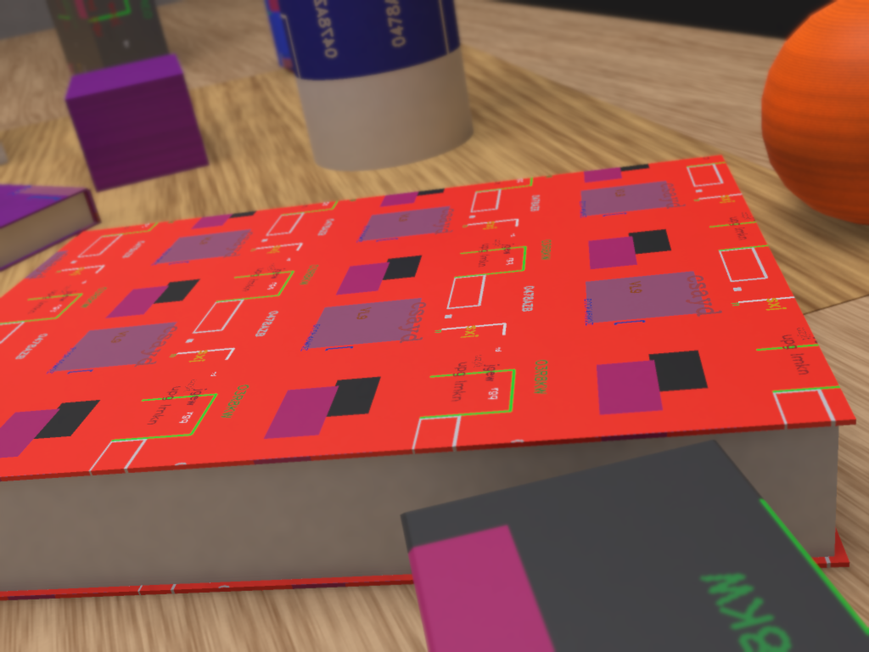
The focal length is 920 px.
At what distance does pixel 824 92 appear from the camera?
9.28 inches

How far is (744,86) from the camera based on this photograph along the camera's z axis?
16.63 inches

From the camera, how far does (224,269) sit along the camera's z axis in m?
0.239

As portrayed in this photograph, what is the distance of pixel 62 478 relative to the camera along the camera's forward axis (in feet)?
0.540

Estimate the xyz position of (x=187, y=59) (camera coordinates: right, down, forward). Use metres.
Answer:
(-0.214, -0.231, 0.797)

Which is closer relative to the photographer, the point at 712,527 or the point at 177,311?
the point at 712,527

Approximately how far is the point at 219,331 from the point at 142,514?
0.051 meters

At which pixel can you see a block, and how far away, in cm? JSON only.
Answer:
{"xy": [135, 122], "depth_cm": 43.6}

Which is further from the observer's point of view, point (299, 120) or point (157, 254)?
point (299, 120)

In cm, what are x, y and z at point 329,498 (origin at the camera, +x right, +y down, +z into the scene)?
(-1.8, 3.0, 15.9)

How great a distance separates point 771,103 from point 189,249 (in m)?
0.167

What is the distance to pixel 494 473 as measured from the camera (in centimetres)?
15.2

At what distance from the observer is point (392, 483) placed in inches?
6.14

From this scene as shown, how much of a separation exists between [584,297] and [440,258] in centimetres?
4.4

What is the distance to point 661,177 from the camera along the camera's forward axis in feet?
0.807

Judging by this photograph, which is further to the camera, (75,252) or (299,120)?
(299,120)

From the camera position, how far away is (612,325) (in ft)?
0.579

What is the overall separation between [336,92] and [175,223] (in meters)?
0.132
